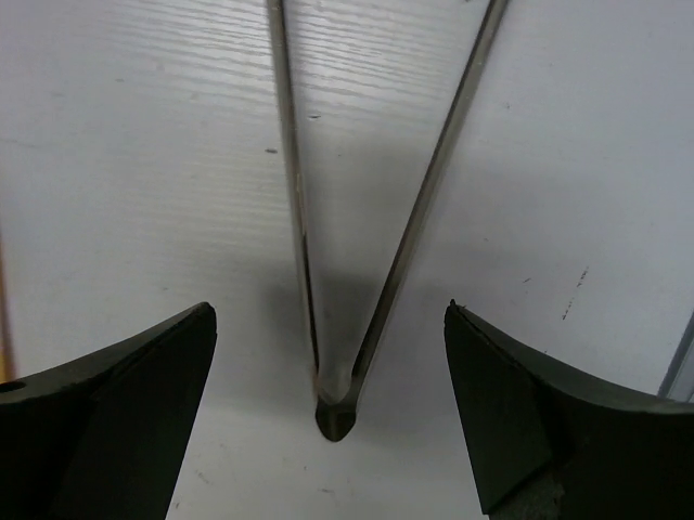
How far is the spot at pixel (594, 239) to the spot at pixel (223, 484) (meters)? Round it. 0.22 meters.
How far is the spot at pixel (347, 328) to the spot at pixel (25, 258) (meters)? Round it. 0.15 meters.
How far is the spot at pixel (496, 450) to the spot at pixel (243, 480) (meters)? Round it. 0.17 meters.
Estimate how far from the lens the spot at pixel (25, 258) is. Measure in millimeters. 185 millimeters.
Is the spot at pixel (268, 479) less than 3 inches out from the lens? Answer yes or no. No.
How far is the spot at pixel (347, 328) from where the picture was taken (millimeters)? 193 millimeters.
